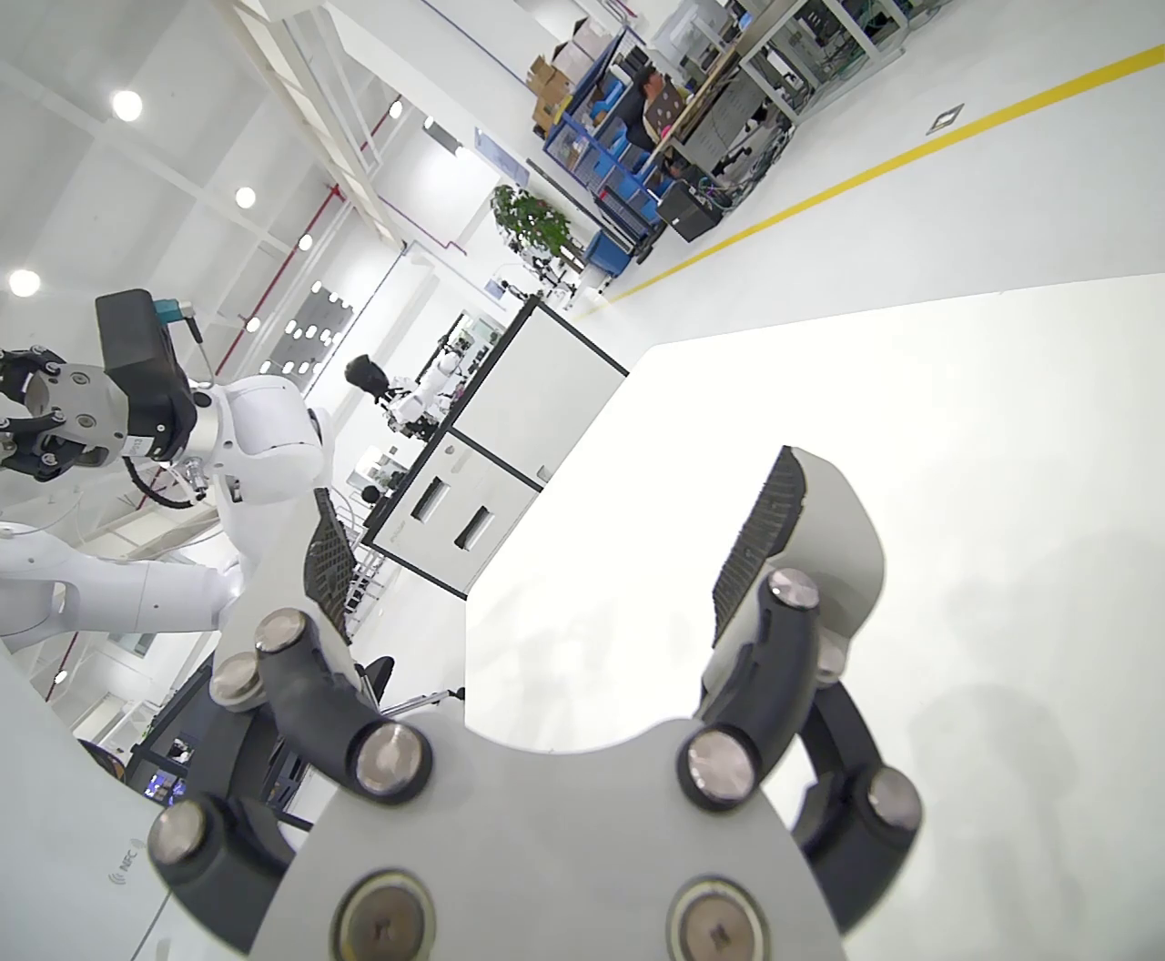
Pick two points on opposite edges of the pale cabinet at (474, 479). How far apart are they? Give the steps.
Real size ~ 71.2 cm
Opposite edges: (409, 569), (581, 334)
Size in pixels = sqrt((581 - 409)**2 + (569 - 334)**2) = 291 px
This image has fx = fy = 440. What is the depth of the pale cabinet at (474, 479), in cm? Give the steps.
Distance from the camera = focal length * real size / size in pixels = 440 * 71.2 / 291 = 107.7 cm
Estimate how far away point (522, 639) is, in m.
0.54
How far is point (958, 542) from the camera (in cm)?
20.3
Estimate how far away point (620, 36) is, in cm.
301.8
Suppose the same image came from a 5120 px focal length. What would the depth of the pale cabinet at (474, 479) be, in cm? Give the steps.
Distance from the camera = focal length * real size / size in pixels = 5120 * 71.2 / 291 = 1252.7 cm
